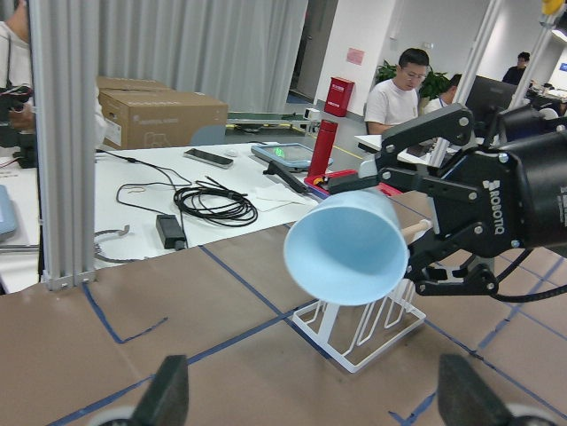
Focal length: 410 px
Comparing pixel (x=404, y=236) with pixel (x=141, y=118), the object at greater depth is pixel (x=141, y=118).
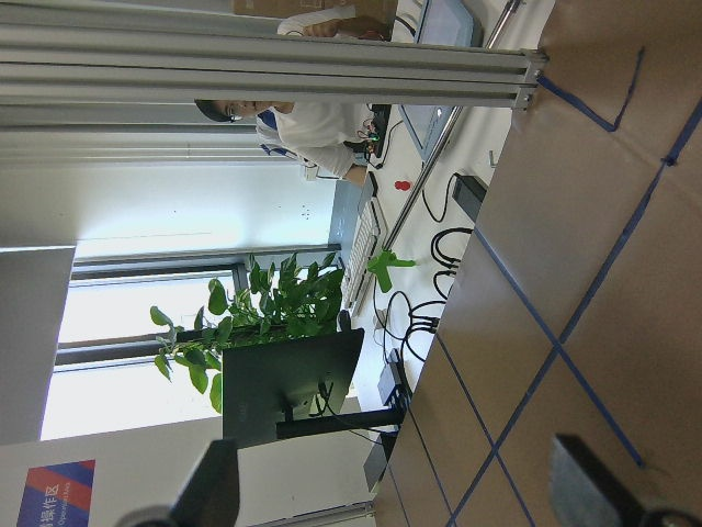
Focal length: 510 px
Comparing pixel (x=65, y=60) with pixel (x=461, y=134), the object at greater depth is pixel (x=461, y=134).
